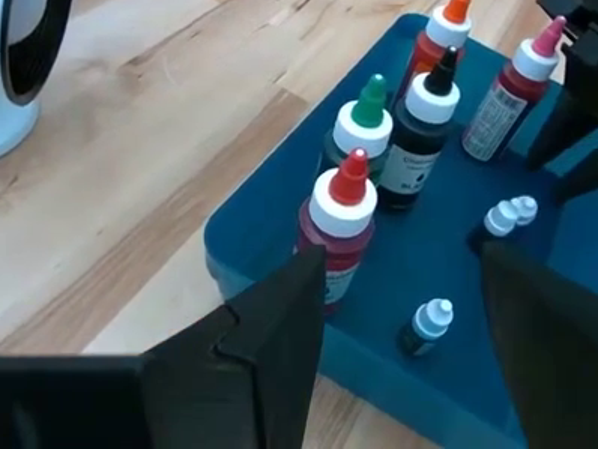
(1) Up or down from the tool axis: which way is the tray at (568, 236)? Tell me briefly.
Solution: The gripper should go down.
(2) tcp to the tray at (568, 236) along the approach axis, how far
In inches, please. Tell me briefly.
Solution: Roughly 8.0 in ahead of the tips.
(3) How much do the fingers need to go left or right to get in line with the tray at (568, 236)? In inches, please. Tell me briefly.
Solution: 5.1 in to the right, roughly.
